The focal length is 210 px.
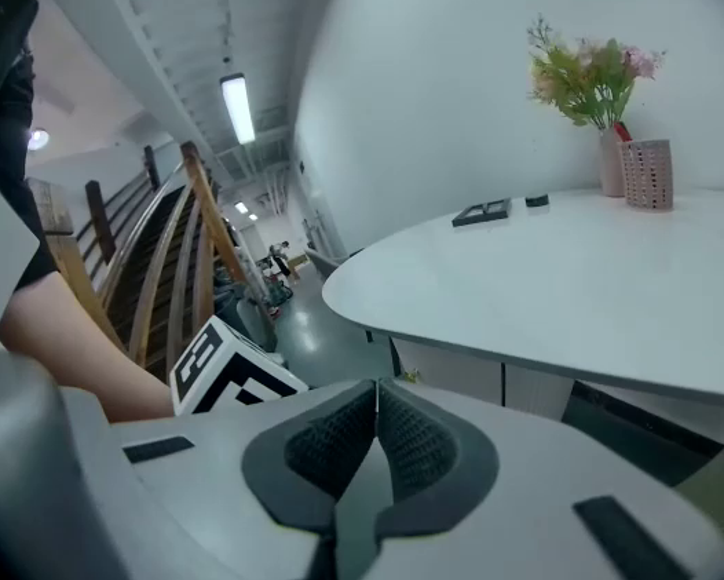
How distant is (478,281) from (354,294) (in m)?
0.162

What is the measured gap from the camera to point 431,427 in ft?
0.236

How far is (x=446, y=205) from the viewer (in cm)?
81.0

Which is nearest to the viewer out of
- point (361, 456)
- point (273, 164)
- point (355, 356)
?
point (361, 456)

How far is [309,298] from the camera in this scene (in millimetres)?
3170

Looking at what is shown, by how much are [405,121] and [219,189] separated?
4.054 m

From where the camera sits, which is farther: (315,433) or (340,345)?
(340,345)

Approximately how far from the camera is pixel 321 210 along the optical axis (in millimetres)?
2824

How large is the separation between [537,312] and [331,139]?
191.9 cm

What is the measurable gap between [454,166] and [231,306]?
1832 millimetres

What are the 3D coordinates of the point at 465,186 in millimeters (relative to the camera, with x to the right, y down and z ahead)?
(390, -386, 671)

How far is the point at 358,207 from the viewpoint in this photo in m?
1.651

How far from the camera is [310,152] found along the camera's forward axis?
209.5cm

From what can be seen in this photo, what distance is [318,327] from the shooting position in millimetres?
2138

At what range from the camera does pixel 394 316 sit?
196mm

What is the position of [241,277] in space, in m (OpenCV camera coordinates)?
(-1.403, -0.126, 2.261)

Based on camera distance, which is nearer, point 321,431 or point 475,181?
point 321,431

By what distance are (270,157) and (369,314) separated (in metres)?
4.119

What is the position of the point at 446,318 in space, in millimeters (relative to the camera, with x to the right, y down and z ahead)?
(68, 24, 161)

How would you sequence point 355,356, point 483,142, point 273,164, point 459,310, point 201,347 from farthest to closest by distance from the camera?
1. point 273,164
2. point 355,356
3. point 483,142
4. point 459,310
5. point 201,347

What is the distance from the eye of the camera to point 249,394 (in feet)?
0.374

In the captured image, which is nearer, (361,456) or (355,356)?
(361,456)

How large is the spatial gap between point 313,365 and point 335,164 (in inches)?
67.17
